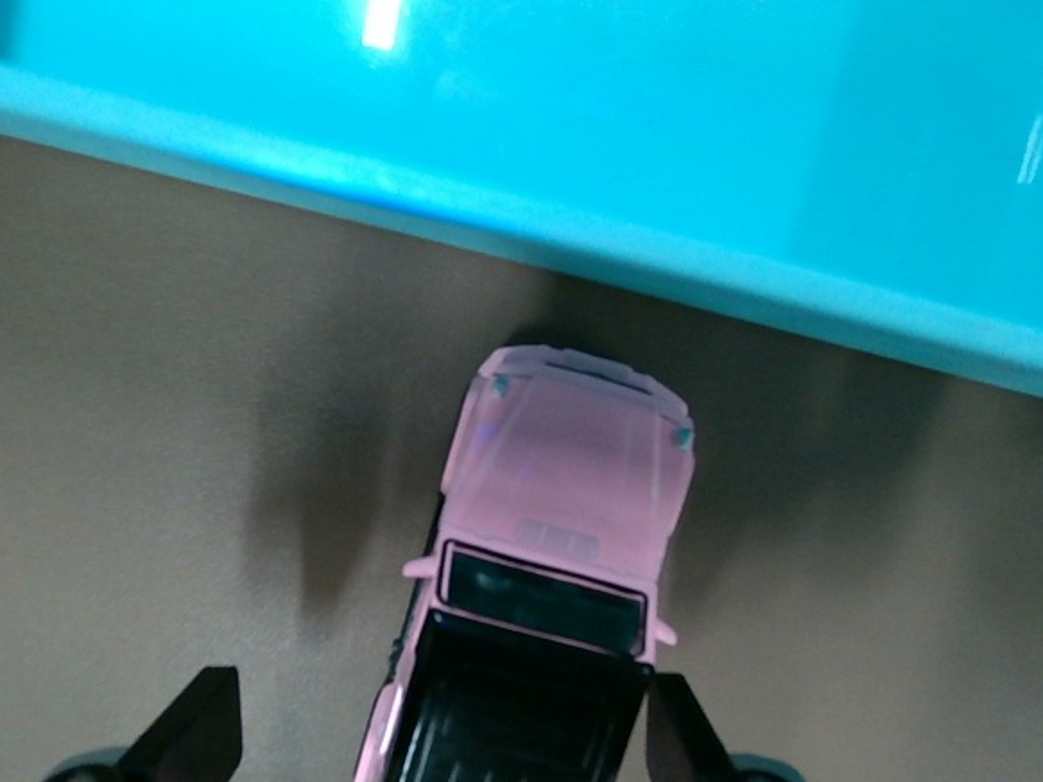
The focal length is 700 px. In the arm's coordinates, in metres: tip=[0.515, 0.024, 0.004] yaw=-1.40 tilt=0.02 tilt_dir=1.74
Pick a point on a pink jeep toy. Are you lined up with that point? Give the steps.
Pink jeep toy: at (504, 709)
Where the gripper would land: (449, 685)
Error right in the image: about 0.013 m
Error up in the image: about 0.014 m, after correcting for the viewing angle (in raw pixels, the point is below the landing spot)
Image right, in the arm's axes = (cos(yaw), sin(yaw)) = (cos(-1.40), sin(-1.40)) = (0.170, -0.985)
Image up, in the arm's axes = (-sin(yaw), cos(yaw)) = (0.985, 0.170)
Move = error right * image right + error up * image up = 0.013 * (0.170, -0.985) + 0.014 * (0.985, 0.170) = (0.016, -0.010) m
Target = tip + move = (0.515, 0.024) + (0.016, -0.010) = (0.531, 0.014) m
Length of the move = sqrt(0.016^2 + (-0.010)^2) = 0.019 m
Lined up (within 0.02 m)? 0.019 < 0.02, so yes
